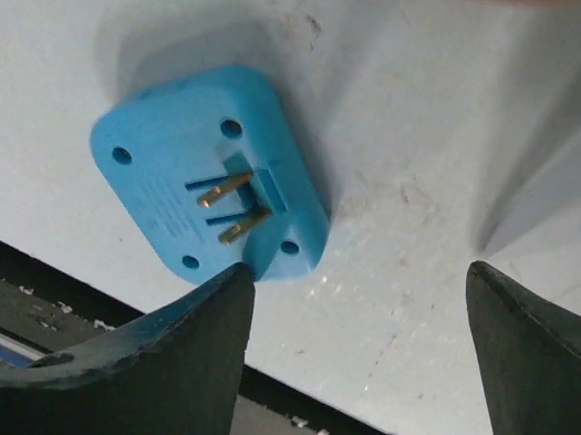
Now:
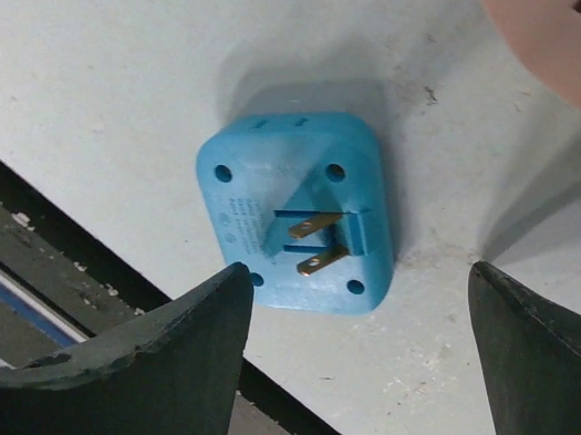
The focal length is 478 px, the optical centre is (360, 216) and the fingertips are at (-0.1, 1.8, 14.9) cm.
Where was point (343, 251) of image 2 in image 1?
[266, 212]
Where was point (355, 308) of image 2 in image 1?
[296, 270]
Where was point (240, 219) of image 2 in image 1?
[155, 201]
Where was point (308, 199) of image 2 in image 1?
[215, 164]
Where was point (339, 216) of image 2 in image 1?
[250, 175]
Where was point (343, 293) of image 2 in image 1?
[279, 257]
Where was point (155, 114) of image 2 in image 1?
[46, 110]
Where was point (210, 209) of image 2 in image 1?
[122, 197]
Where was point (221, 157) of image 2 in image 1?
[115, 139]
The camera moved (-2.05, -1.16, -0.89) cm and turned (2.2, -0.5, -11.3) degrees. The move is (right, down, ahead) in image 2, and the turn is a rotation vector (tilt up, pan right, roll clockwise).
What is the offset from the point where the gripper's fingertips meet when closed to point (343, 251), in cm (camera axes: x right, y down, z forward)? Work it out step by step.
Match in image 1: (266, 212)
Lens distortion: small
Corrected for the turn = (266, 212) rotated by (-2.2, 0.5, 11.3) degrees = (271, 212)
Parallax in x = 271 - 343 = -72 px
Pixels from centre = 271 - 360 = -89 px
Depth = (focal length * move right - pixels from centre * move ahead) / parallax = (478 * (-2.05) - (-89) * (-0.89)) / (-72) = (-979.9 - 79.21) / (-72) = -1059.11 / (-72) = 14.7 cm
Right of the camera = (x - centre x) * depth / focal length = (343 - 360) * 14.7 / 478 = -0.5 cm
Down from the camera = (y - centre y) * depth / focal length = (251 - 216) * 14.7 / 478 = 1.1 cm
From the fingertips = (right, down, depth) - fingertips = (-0.5, 1.1, 14.7) - (-0.1, 1.8, 14.9) = (-0.4, -0.7, -0.2) cm
Between the fingers? yes
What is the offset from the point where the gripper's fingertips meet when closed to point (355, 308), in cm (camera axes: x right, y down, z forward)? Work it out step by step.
Match in image 1: (296, 270)
Lens distortion: small
Corrected for the turn = (296, 270) rotated by (-2.2, 0.5, 11.3) degrees = (289, 275)
Parallax in x = 289 - 355 = -66 px
Pixels from centre = 289 - 360 = -71 px
Depth = (focal length * move right - pixels from centre * move ahead) / parallax = (478 * (-2.05) - (-71) * (-0.89)) / (-66) = (-979.9 - 63.19) / (-66) = -1043.09 / (-66) = 15.8 cm
Right of the camera = (x - centre x) * depth / focal length = (355 - 360) * 15.8 / 478 = -0.2 cm
Down from the camera = (y - centre y) * depth / focal length = (308 - 216) * 15.8 / 478 = 3.0 cm
From the fingertips = (right, down, depth) - fingertips = (-0.2, 3.0, 15.8) - (-0.1, 1.8, 14.9) = (-0.1, 1.2, 0.9) cm
Between the fingers? maybe
